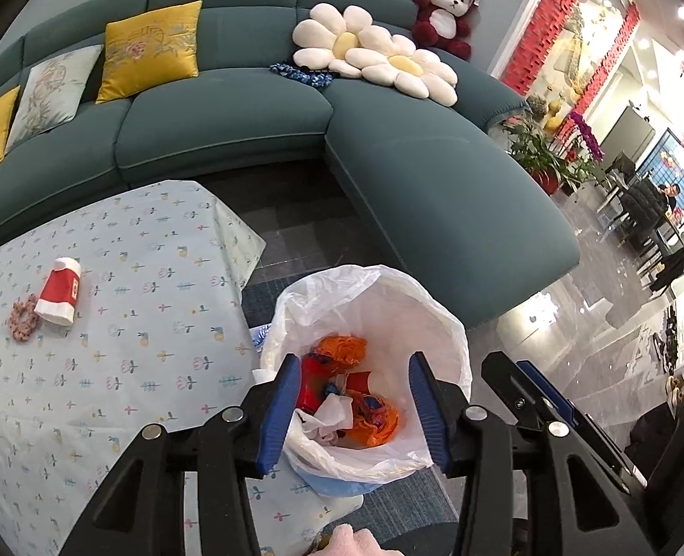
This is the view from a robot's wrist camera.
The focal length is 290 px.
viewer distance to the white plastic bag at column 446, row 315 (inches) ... 14
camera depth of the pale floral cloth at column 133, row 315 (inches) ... 11
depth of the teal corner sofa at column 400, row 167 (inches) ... 26
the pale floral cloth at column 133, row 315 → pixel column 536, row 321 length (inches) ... 55
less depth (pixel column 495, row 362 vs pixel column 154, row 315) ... pixel column 495, row 362
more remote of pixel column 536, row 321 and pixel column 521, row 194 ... pixel column 536, row 321
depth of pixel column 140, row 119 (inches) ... 24
